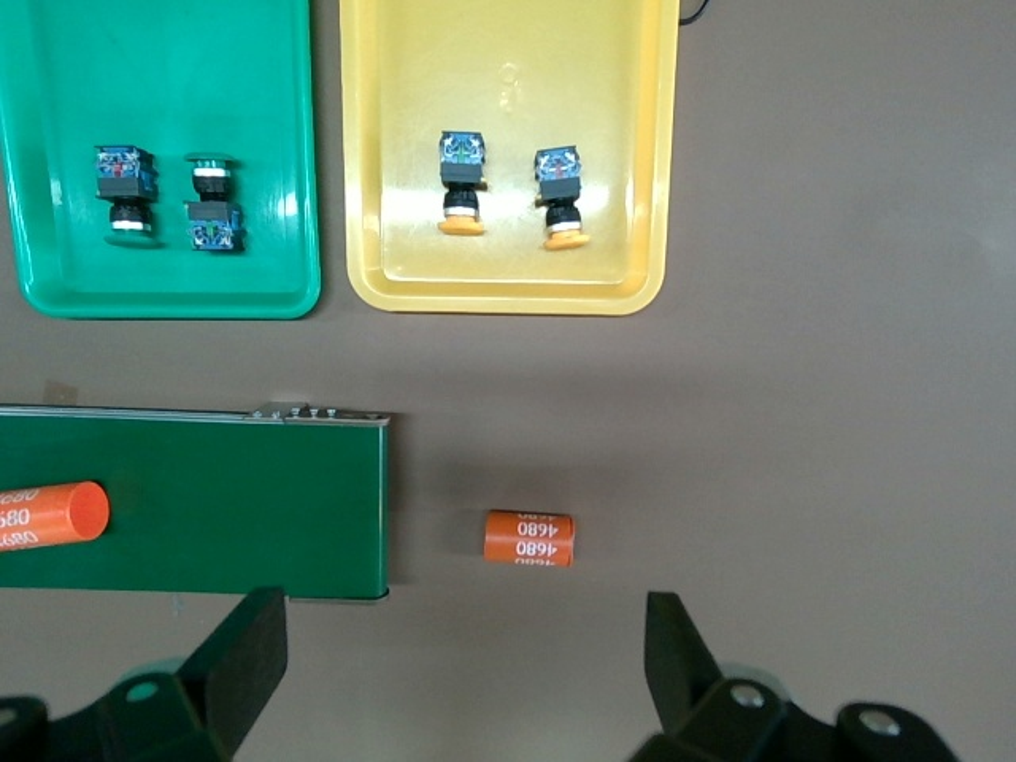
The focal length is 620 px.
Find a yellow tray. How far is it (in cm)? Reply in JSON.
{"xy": [534, 75], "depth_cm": 51.0}
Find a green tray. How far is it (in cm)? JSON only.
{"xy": [178, 78], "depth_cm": 50.8}
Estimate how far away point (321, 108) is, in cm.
51.4
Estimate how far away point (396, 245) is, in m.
0.535
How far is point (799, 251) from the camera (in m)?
0.537
